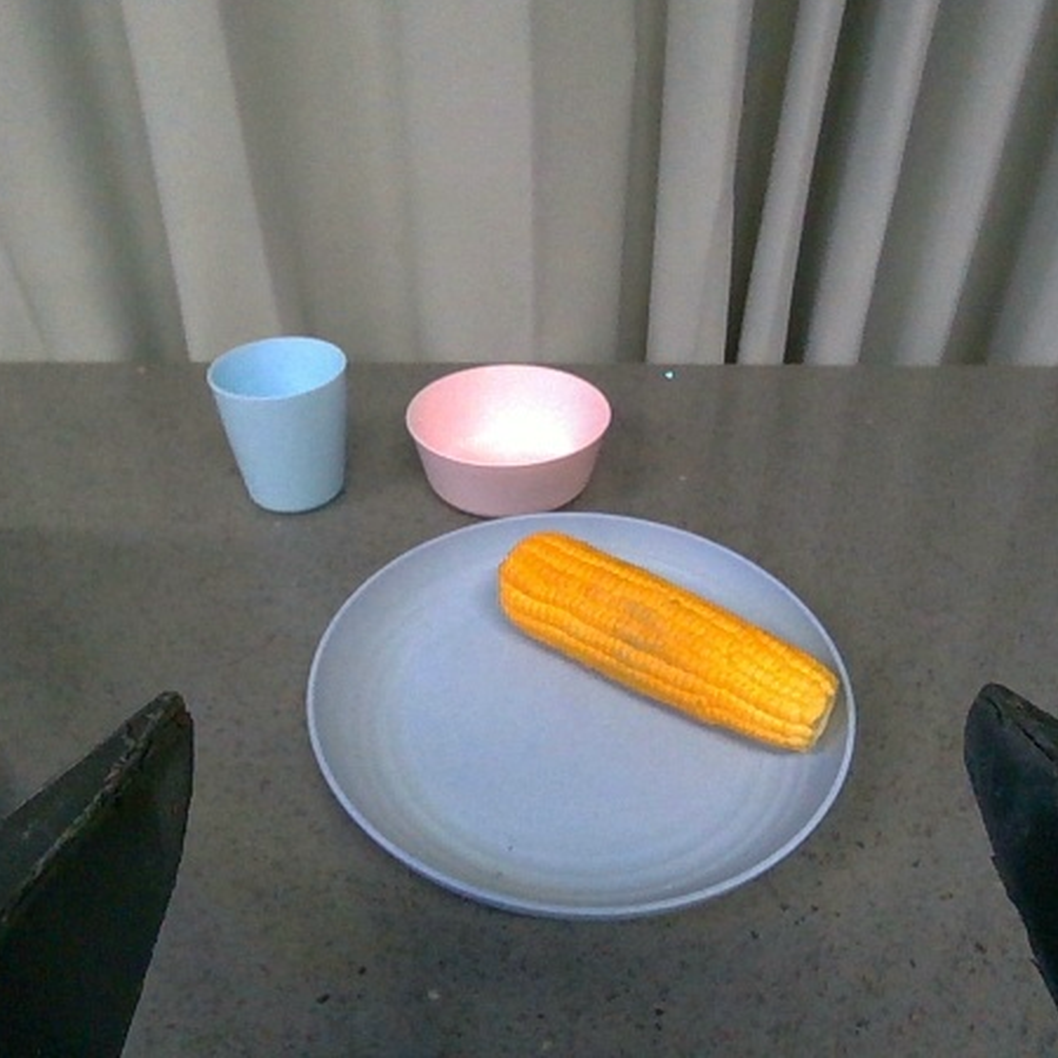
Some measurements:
Looking at this photo, what's the depth of the corn? Measure in millimeters. No need to be exact. -> I'd say 399mm.
the corn how wide
Measure in millimeters. No need to be exact. -> Something like 47mm.
Determine the length of the corn. Measure in millimeters. No need to be exact. -> About 155mm, I think.
